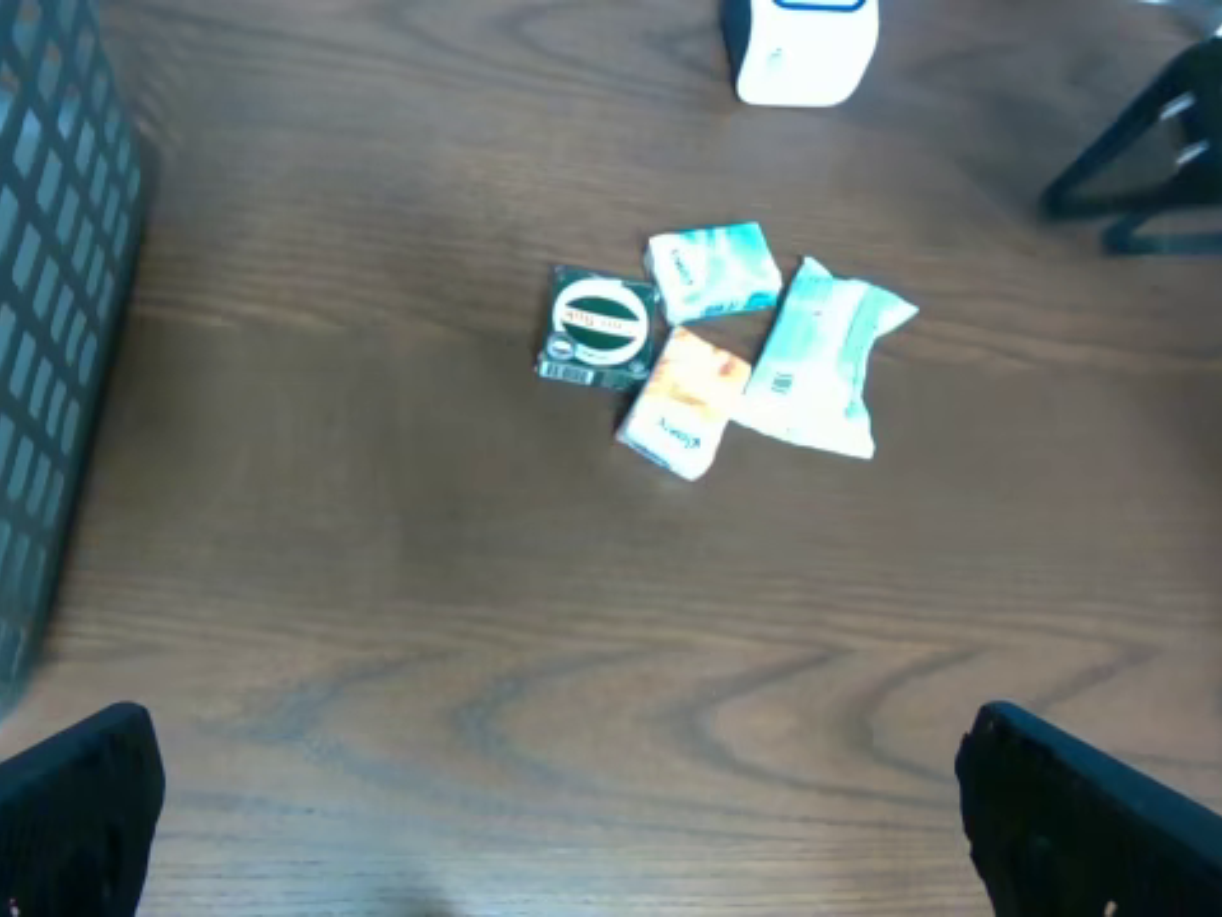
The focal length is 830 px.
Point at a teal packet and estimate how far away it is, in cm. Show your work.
Pixel: (602, 345)
Opposite edges: (591, 387), (611, 279)
Apparent span = √((611 - 591)² + (387 - 279)²) = 110 px
Actual span ≈ 6.6 cm
Depth = focal length × actual span / apparent span = 830 × 6.6 / 110 = 49.8 cm
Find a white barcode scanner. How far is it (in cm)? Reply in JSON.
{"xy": [798, 39], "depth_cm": 53.7}
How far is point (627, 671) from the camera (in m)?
0.44
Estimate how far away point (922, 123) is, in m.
0.60
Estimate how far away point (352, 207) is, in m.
0.51
